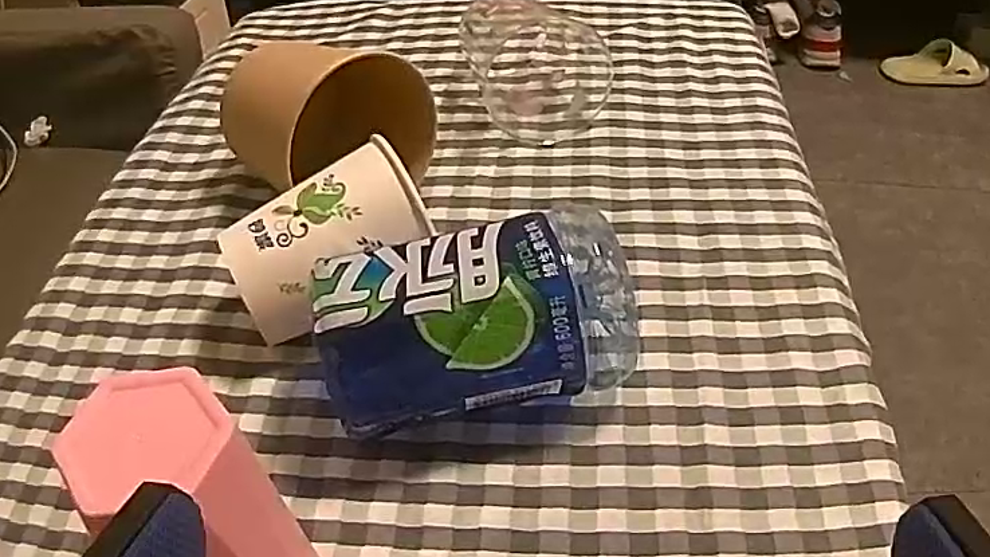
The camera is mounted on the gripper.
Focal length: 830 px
To slide the blue bottle @ <519, 308> away from the brown paper cup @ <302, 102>, which way do I push it, left or right, from the camera's view?
right
Would shifting the blue bottle @ <519, 308> a little to the right in the picture bring it closer to the brown paper cup there?
no
Suppose a haze effect is added that grows stronger toward the bottom of the picture; which of the blue bottle @ <519, 308> or the brown paper cup looks hazier?
the blue bottle
